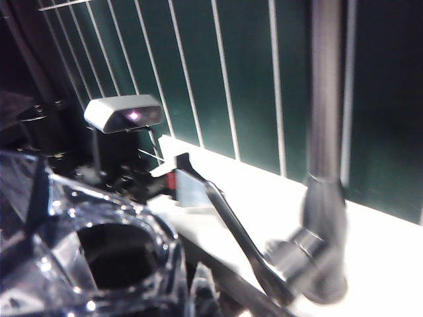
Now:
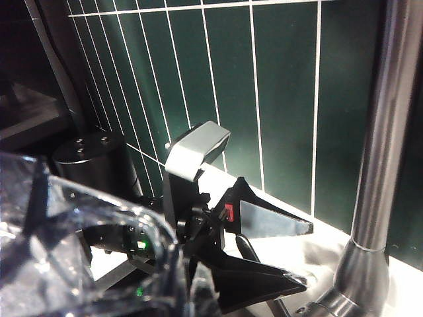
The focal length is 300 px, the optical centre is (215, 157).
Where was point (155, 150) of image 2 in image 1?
hidden
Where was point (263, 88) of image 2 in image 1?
[228, 55]
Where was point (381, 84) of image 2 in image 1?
[316, 14]
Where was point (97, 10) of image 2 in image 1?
[67, 1]
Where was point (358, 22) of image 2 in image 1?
out of view
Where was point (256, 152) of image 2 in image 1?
[228, 121]
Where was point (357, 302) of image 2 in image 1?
[320, 235]
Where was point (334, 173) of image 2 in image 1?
[298, 130]
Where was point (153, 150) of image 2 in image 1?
hidden
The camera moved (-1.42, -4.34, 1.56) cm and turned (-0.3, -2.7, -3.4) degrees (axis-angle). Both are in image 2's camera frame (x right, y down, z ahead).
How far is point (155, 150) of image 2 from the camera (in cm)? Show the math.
Match in image 1: hidden, so can't triangulate
Depth ≈ 65.9 cm
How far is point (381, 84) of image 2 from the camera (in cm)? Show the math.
Match in image 1: (316, 14)
Lens distortion: small
With the camera's turn undone = (316, 14) rotated by (0.3, 2.7, 3.4) degrees = (341, 16)
Shift in y = 16 - 84 = -68 px
Pixels from centre = 16 - 157 = -141 px
Depth = (focal length * move down - pixels from centre * move ahead) / shift = (300 * (-4.34) - (-141) * 1.56) / (-68) = (-1302 - (-219.96)) / (-68) = -1082.04 / (-68) = 15.9 cm
